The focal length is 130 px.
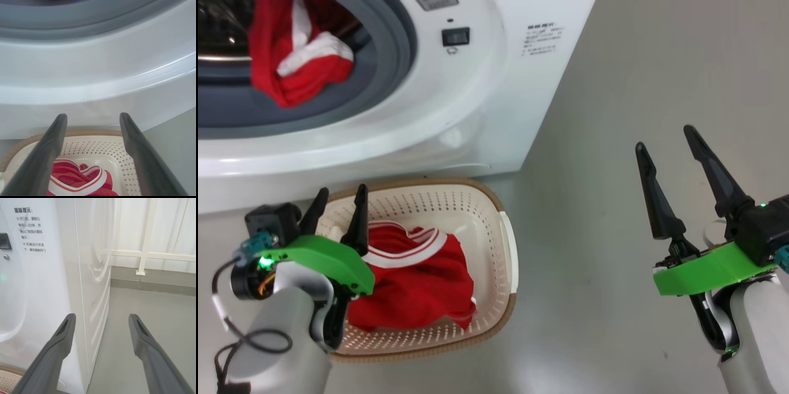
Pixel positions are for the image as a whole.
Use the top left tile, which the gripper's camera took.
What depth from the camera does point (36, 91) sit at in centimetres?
16.7

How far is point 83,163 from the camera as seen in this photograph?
13.69 inches

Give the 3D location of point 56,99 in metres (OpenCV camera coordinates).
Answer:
(-0.056, 0.003, 0.179)

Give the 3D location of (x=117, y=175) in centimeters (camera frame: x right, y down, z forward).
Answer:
(4.9, 19.5, 34.0)

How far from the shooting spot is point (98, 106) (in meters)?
0.196

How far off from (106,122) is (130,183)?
0.157m

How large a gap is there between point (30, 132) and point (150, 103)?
8.94 inches

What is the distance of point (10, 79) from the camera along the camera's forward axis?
145 mm

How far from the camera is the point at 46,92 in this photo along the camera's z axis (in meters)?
0.171

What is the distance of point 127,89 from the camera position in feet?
0.565

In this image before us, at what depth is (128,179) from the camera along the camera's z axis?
12.06 inches

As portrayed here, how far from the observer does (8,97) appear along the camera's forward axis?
0.164 m
